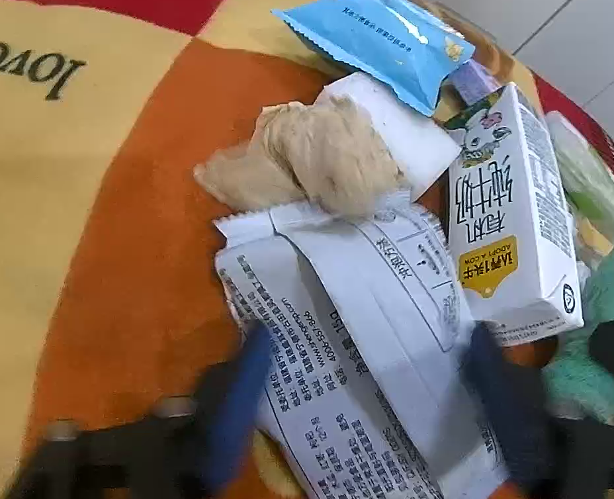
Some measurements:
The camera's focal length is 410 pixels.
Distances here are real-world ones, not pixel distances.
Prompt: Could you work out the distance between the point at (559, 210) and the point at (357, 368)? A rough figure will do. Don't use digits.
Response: Ten centimetres

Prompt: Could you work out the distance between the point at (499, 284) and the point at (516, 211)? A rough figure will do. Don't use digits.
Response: Three centimetres

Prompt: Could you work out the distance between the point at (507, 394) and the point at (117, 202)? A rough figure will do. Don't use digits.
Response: Thirteen centimetres

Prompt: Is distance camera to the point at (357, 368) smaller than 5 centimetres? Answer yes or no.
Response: No

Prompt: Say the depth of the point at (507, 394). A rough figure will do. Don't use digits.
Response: Eight centimetres

